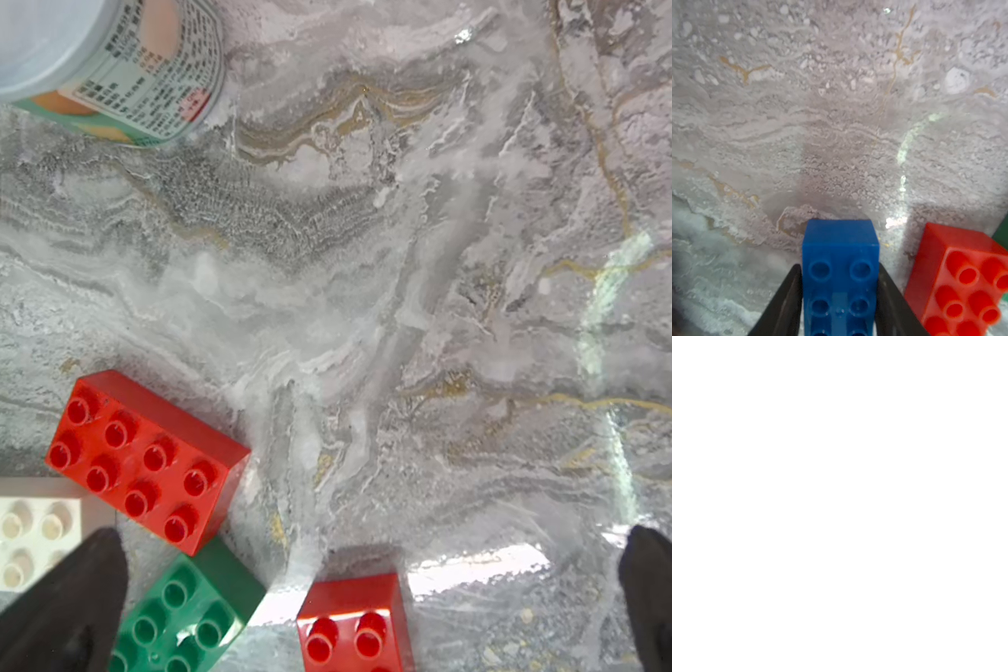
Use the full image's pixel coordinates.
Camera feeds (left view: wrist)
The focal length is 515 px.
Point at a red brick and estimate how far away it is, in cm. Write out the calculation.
Position in the image: (353, 651)
Opposite edges: (304, 669), (410, 651)
Size in the image = √((410 − 304)² + (669 − 651)²) = 108 px
True size ≈ 3.4 cm
Depth = focal length × true size ÷ size in the image = 515 × 3.4 ÷ 108 = 16.2 cm
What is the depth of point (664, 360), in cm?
16.7
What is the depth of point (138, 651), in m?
0.175
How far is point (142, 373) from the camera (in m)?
0.198
